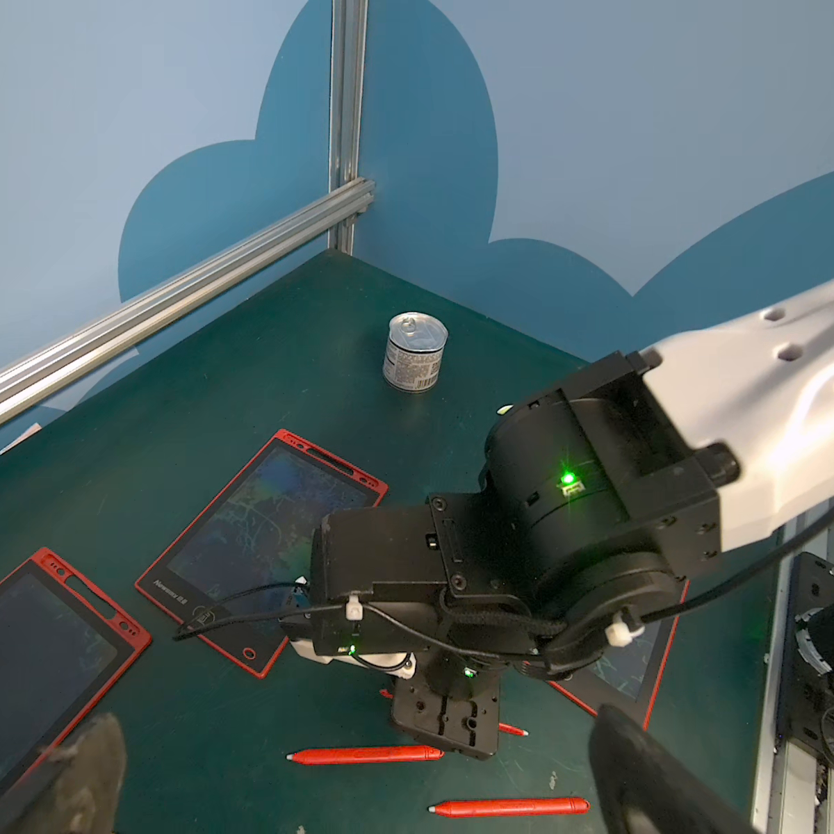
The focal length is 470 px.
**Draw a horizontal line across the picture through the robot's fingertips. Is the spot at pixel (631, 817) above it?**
No.

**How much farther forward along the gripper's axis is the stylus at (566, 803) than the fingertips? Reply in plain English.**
13.1 cm ahead.

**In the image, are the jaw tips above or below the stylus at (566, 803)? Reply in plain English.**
In the image, the jaw tips are above the stylus at (566, 803).

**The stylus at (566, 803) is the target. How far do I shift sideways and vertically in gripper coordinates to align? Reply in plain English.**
Move the gripper 15.2 cm to the right and 27.3 cm down.

